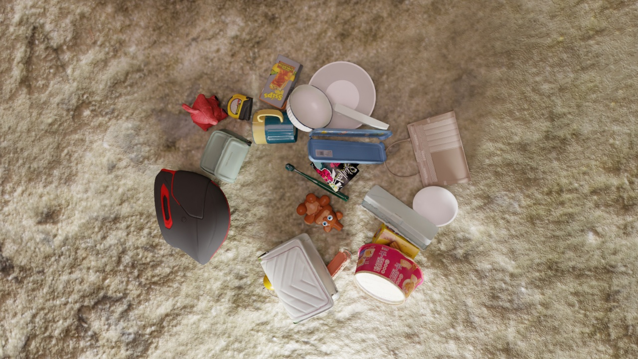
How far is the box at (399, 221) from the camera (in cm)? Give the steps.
Edges: (366, 193), (432, 240)
Real span ≈ 20.2 cm
Span in pixels = √((432 - 366)² + (240 - 193)²) = 81 px
Focal length ≈ 460 px
Depth = focal length · real span / span in pixels = 460 · 20.2 / 81 = 114.7 cm
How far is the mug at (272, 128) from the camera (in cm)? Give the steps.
Edges: (252, 129), (297, 129)
Real span ≈ 11.5 cm
Span in pixels = 297 - 252 = 45 px
Depth = focal length · real span / span in pixels = 460 · 11.5 / 45 = 117.6 cm
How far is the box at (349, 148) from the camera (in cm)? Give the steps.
Edges: (307, 144), (384, 147)
Real span ≈ 18.8 cm
Span in pixels = √((384 - 307)² + (147 - 144)²) = 77 px
Depth = focal length · real span / span in pixels = 460 · 18.8 / 77 = 112.3 cm
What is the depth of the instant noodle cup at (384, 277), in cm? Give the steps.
Edges: (354, 273), (423, 273)
Real span ≈ 17.0 cm
Span in pixels = 423 - 354 = 69 px
Depth = focal length · real span / span in pixels = 460 · 17.0 / 69 = 113.3 cm
